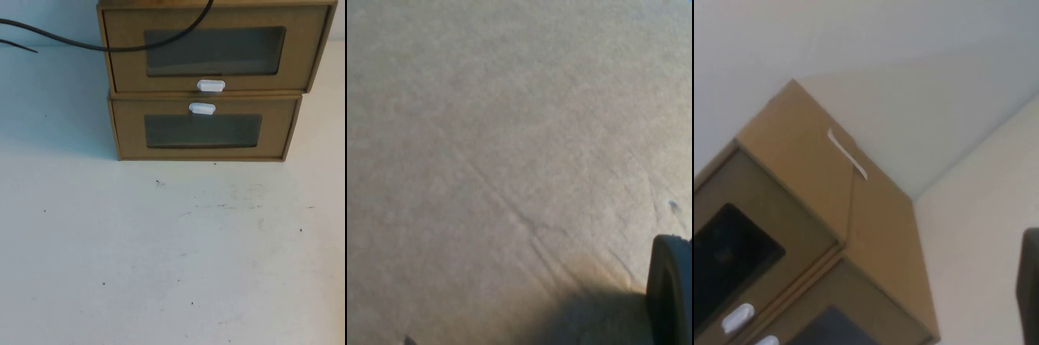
Checking the pale wall located at (864,27) against the surface at (761,149), the one with less depth is the surface at (761,149).
Seen from the camera, the surface at (844,222) lies at a depth of 480 millimetres.
Looking at the surface at (931,269) and the surface at (946,32), what sits nearer the lens is the surface at (931,269).
